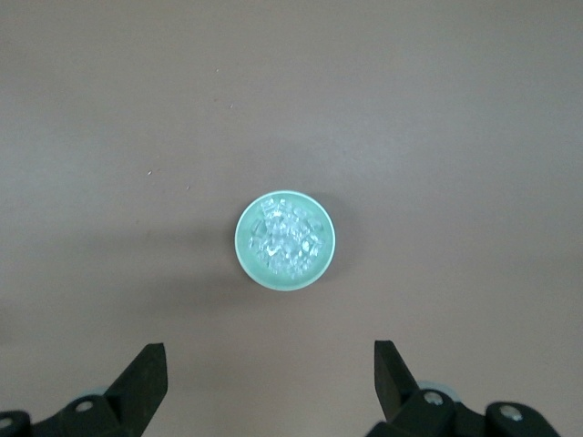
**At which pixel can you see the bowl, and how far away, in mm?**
(x=245, y=246), 486 millimeters

